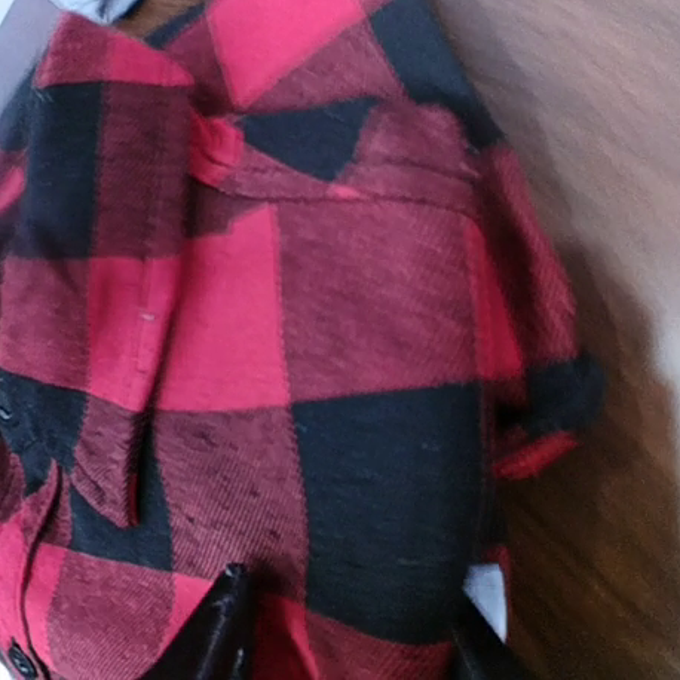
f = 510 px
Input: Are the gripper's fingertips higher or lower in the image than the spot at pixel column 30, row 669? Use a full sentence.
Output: The gripper's fingertips are higher in the image.
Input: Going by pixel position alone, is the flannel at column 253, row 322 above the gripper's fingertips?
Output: Yes.
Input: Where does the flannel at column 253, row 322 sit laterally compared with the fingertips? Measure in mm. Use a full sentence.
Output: Measured left/right from the fingertips, the flannel at column 253, row 322 sits 16 millimeters left.
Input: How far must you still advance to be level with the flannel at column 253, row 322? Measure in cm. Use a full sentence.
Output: Looking down the gripper's axis, the fingertips are behind the flannel at column 253, row 322 by 2.6 centimeters.
